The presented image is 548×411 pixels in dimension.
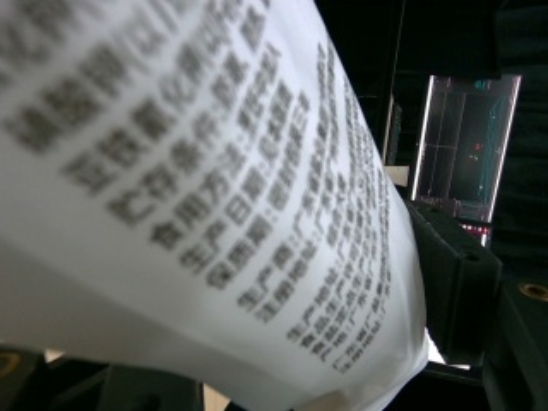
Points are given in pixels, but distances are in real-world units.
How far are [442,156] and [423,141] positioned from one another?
4.52 inches

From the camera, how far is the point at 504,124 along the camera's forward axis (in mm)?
1629

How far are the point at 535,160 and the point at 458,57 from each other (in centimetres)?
75.4

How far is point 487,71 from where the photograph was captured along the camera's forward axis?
1.626m

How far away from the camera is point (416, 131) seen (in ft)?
5.754

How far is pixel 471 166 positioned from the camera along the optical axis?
1695 millimetres

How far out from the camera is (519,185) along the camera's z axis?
6.389ft

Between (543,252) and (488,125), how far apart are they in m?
0.880

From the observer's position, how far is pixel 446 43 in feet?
5.430

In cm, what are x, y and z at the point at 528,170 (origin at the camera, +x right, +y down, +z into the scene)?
(137.5, -19.0, 192.4)

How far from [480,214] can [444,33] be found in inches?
33.96

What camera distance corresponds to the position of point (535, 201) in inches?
76.59

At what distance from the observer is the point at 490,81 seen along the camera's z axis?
5.285ft

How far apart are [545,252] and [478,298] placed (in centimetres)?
240.9

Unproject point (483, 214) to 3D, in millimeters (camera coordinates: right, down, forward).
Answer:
(1004, 45, 1718)

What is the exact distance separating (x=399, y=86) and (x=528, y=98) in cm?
71.3

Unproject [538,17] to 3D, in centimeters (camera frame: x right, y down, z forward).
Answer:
(132.5, -94.0, 177.8)

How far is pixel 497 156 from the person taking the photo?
166.2 cm
